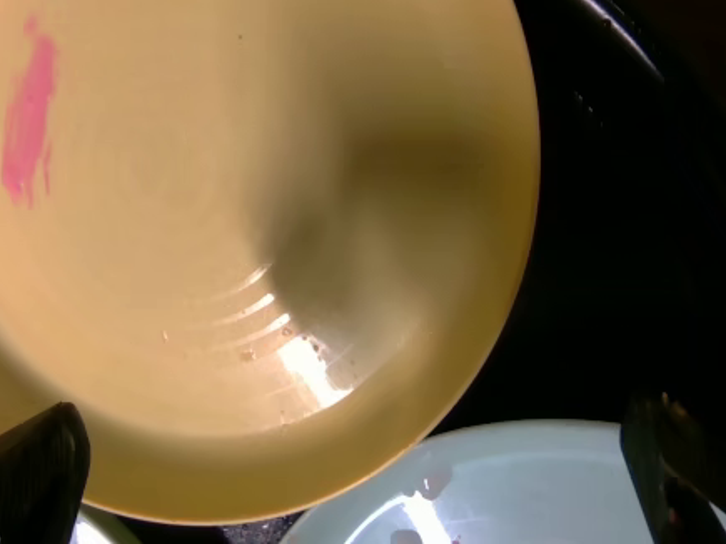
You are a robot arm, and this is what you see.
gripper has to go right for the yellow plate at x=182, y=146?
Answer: no
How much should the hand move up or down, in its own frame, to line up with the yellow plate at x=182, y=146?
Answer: up: 3.3 cm
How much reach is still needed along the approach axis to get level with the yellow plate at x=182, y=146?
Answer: 7.3 cm
